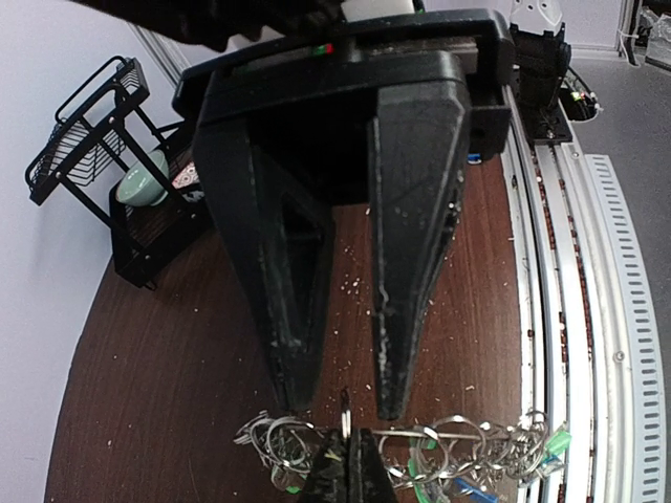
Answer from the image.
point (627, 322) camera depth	11.2 in
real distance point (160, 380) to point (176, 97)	17.3 in
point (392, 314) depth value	2.9 in
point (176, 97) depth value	3.6 in
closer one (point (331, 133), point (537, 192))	Point (331, 133)
